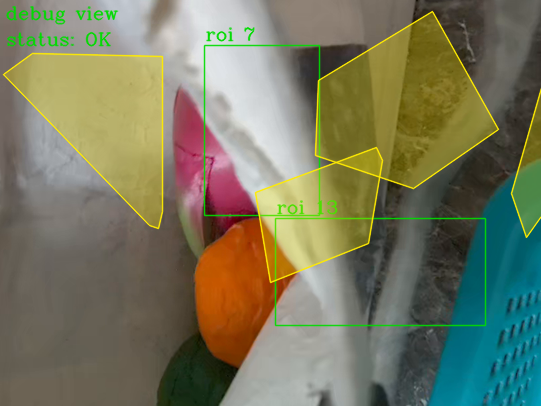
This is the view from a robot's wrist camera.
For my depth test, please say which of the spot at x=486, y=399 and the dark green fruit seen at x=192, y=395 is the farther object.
The more distant is the dark green fruit seen at x=192, y=395.
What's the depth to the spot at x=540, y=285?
7.0 inches or so.
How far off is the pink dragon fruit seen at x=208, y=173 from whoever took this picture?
I'd estimate 9.2 inches.
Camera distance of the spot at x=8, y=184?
It's roughly 10.0 inches from the lens.
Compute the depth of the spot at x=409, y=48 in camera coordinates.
Approximately 10.2 inches.
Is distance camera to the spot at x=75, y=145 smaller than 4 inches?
no
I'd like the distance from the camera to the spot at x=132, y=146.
The depth is 11.1 inches.
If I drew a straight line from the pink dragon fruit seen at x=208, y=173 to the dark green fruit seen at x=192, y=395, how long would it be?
4.1 inches or so.
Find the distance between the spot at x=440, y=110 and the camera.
Roughly 9.8 inches from the viewpoint.
